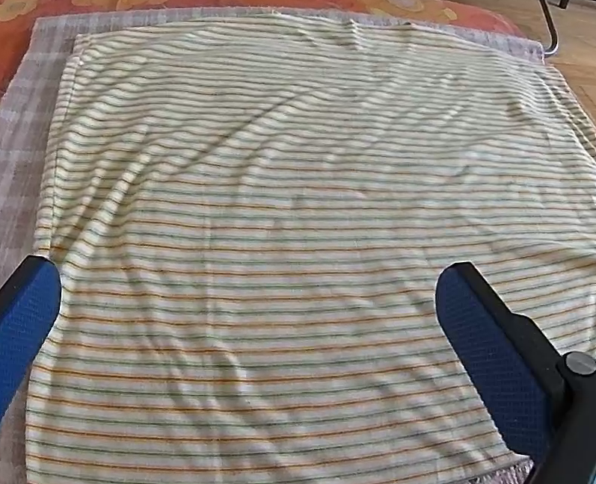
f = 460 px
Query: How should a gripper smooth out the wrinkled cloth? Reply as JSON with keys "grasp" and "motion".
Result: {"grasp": "pinch the cloth at an edge or corner", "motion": "pull gently outward until the wrinkles flatten"}
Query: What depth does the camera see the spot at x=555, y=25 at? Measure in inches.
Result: I'd say 53.6 in.
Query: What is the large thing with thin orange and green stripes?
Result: a striped cloth
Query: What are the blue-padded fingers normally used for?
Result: gripping objects
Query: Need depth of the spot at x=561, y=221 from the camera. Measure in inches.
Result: Somewhere near 15.0 in.
